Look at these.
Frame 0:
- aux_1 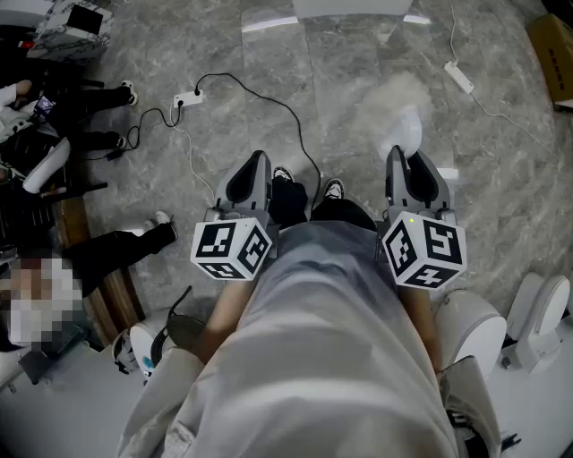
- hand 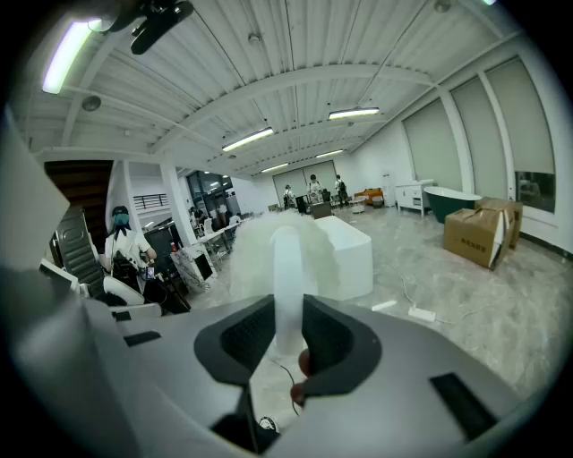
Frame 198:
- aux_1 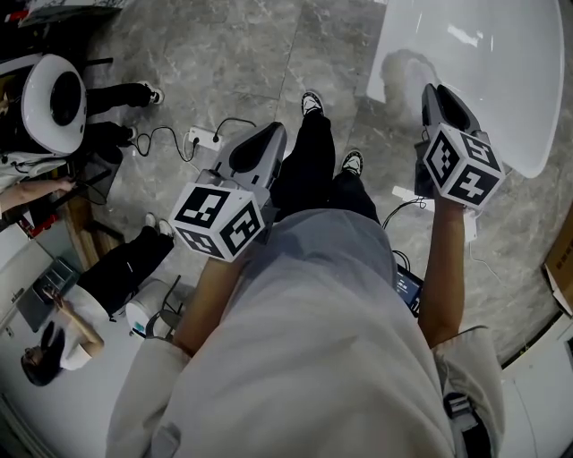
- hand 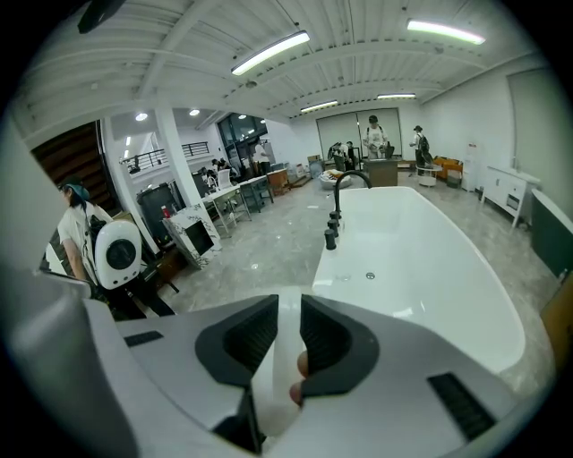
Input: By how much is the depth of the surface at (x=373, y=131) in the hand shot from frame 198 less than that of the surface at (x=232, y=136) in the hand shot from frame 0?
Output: 57 cm
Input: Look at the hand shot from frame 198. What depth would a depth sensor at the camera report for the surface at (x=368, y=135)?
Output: 220 cm
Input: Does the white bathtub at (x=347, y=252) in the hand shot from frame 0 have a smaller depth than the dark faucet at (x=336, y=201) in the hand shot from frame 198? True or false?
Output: False
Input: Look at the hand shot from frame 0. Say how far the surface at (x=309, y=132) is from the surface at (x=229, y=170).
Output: 331 cm
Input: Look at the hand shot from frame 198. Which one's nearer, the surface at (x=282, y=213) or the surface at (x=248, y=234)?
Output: The surface at (x=248, y=234)
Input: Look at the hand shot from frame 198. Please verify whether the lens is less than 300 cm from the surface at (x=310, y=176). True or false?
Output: False
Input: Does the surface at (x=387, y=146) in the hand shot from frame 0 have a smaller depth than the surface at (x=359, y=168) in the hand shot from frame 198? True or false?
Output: True
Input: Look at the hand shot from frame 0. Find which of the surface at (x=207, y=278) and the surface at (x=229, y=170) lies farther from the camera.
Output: The surface at (x=229, y=170)
